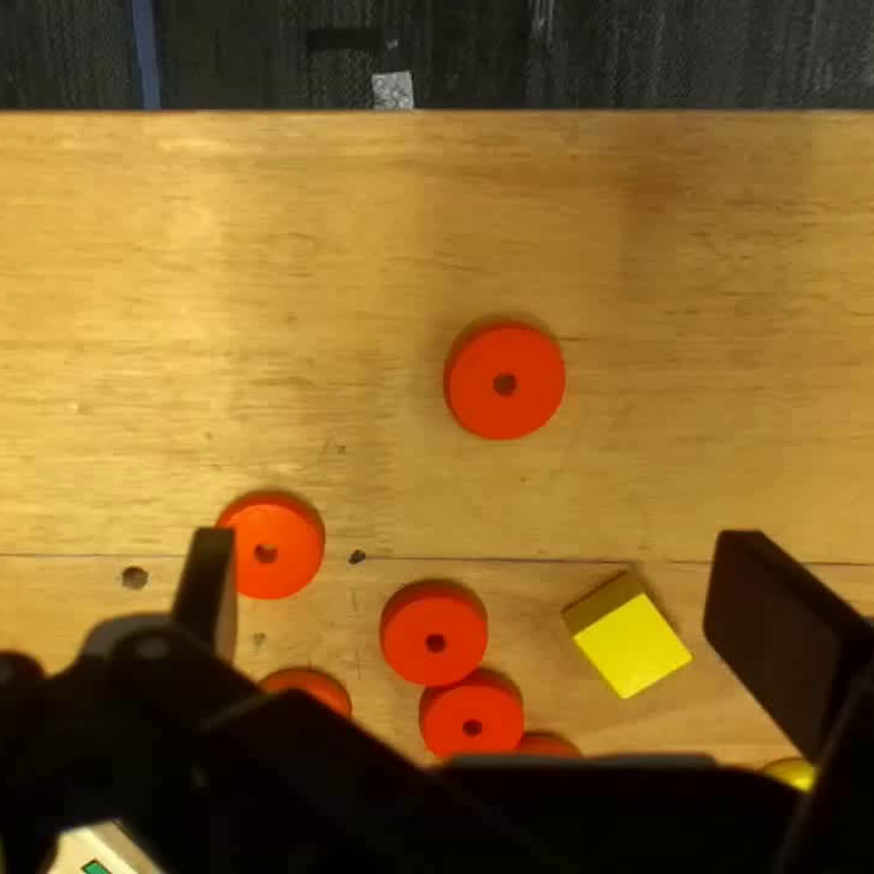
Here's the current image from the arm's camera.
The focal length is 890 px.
Would a gripper nudging the yellow block at pixel <617, 626> straight to the image's closest side edge push it left or right?
Right.
Which vertical rule-of-thirds line is the yellow block at pixel <617, 626> farther from: right or left?
Left.
